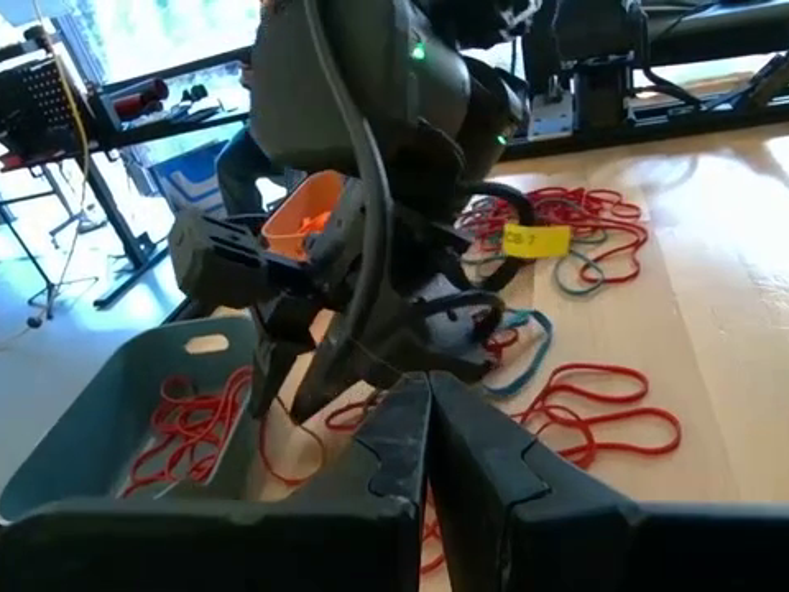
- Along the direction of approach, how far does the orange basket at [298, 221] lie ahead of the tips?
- The approach depth from the fingertips to the orange basket at [298, 221] is about 16.6 in.
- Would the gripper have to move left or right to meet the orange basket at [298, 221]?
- To reach the orange basket at [298, 221], the hand has to go left.
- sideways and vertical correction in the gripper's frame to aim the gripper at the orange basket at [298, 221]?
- In the tool frame, pointing the fingers straight at the orange basket at [298, 221] calls for a shift of 3.6 in to the left and 1.9 in down.
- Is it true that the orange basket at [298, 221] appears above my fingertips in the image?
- Yes.
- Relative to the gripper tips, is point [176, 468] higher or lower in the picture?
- In the picture, point [176, 468] appears lower than the gripper tips.
